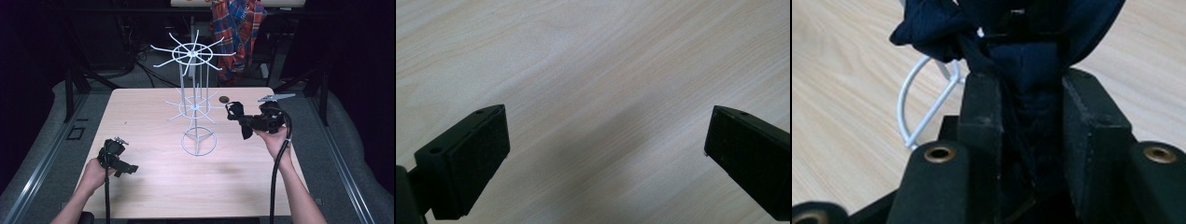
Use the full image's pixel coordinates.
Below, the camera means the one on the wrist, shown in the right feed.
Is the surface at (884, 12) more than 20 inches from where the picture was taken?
no
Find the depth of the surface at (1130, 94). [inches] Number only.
11.6
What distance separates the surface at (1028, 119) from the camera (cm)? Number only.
9.0
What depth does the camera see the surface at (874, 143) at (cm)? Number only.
33.4
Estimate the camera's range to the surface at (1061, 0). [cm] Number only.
9.1
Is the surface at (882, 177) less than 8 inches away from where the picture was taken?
no
